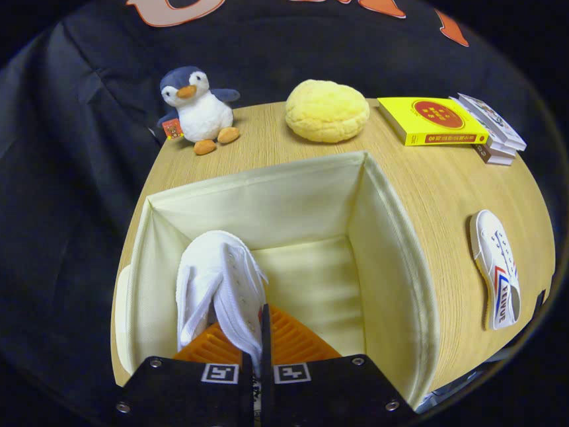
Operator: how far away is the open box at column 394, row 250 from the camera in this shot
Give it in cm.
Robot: Estimated at 13.7 cm.
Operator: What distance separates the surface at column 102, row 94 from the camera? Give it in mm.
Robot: Maybe 413 mm.
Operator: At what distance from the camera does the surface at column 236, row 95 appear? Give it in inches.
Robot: Somewhere near 15.1 in.
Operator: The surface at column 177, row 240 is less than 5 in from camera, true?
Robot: Nope
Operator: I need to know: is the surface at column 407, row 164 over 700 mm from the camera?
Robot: Nope
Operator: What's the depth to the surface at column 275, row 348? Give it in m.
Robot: The depth is 0.086 m.
